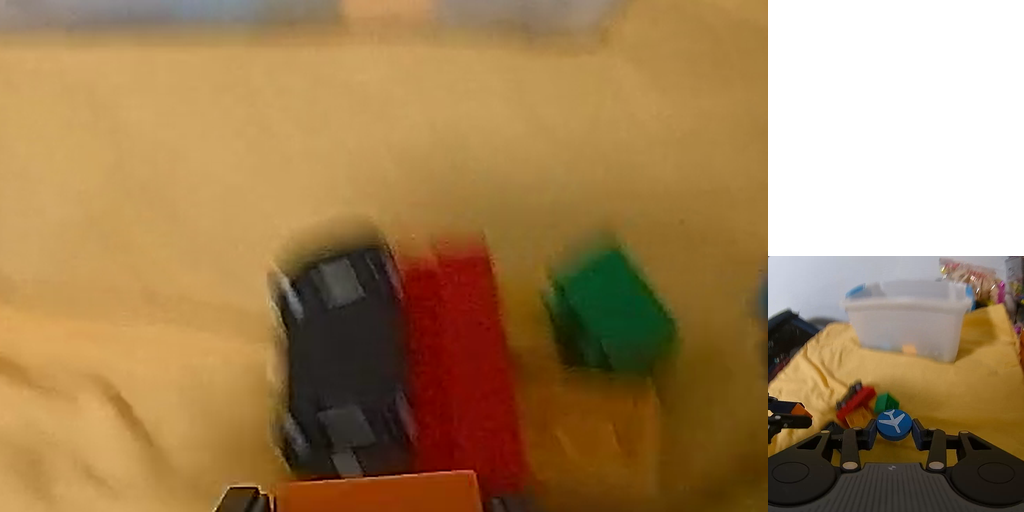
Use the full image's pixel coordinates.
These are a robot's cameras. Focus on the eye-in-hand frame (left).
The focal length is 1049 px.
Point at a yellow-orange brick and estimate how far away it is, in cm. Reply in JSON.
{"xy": [590, 437], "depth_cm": 22.9}
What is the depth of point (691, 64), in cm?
40.1
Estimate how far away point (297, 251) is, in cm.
28.9
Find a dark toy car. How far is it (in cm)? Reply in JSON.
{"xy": [346, 360], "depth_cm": 24.1}
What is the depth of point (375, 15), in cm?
36.3
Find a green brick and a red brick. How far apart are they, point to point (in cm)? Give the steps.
Green brick: pixel (610, 305), depth ≈ 25.4 cm
Red brick: pixel (463, 367), depth ≈ 23.5 cm
Difference across the image ≈ 4.1 cm
Depth difference = 25.4 − 23.5 = 1.9 cm
Total distance = √(difference across the image² + depth difference²) = √(4.1² + 1.9²) = 4.5 cm
